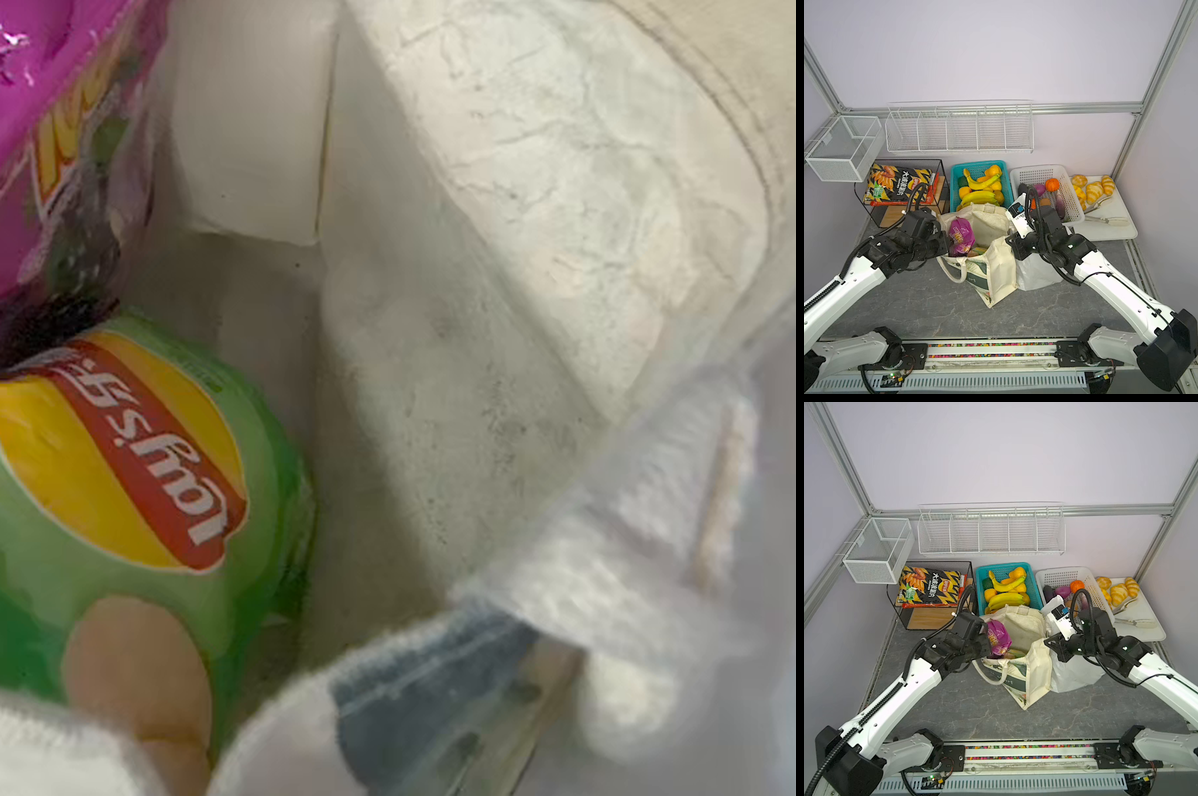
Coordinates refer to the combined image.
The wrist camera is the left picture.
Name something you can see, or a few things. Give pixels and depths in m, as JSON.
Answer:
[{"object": "canvas tote", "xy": [582, 142], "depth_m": 0.175}]

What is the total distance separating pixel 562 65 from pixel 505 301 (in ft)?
0.178

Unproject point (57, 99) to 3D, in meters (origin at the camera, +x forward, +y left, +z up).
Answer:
(0.195, 0.075, 0.062)

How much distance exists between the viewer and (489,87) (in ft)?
0.598

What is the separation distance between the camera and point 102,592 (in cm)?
18.5

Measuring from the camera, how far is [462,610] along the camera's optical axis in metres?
0.099

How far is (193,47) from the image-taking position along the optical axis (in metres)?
0.240

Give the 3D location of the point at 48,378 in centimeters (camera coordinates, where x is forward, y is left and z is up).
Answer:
(19.5, 7.6, 0.4)

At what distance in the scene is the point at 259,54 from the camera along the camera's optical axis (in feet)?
0.796

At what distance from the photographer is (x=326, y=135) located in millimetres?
260

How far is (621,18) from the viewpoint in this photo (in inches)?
6.29

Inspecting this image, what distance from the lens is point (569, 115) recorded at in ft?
0.574

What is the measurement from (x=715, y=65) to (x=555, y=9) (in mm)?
28
